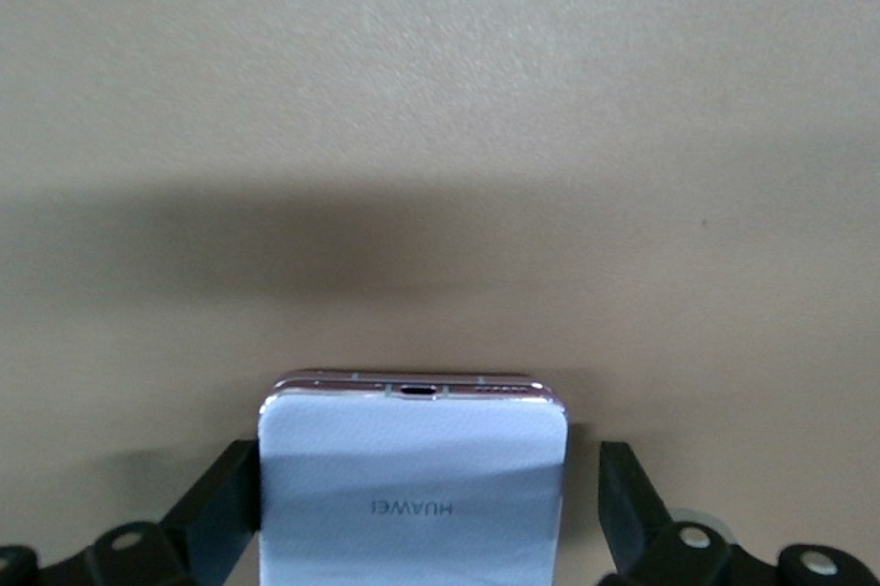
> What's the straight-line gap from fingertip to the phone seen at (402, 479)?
It measures 30 mm.
